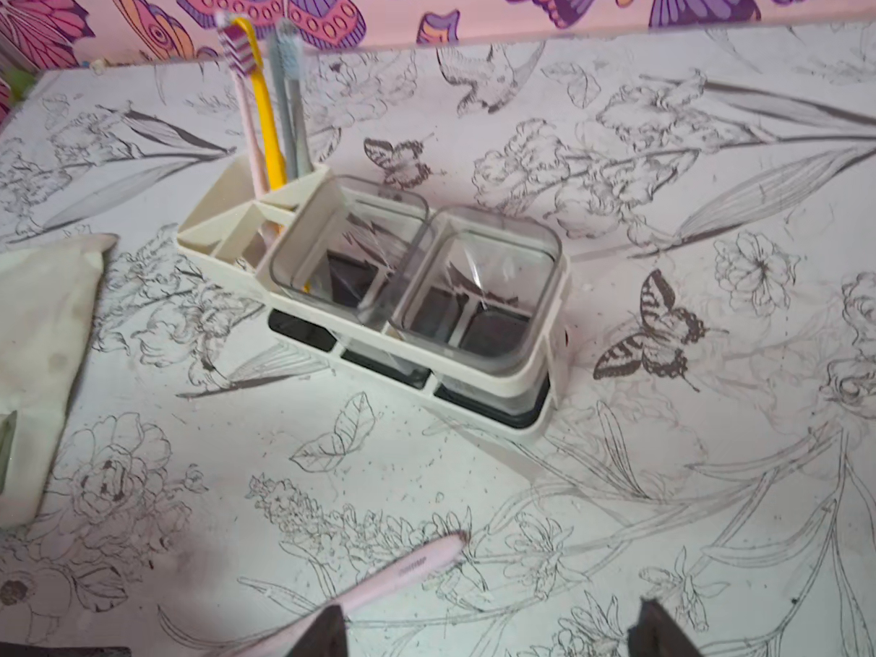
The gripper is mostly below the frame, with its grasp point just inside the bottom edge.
Determine the left-right offset of the toothbrush seen at column 436, row 555 from the fingertips. Report lengths in centimetres.
left by 3.3
what is distance of the toothbrush seen at column 436, row 555 to the camera
Report lengths in centimetres. Leave out the unit.
29.3
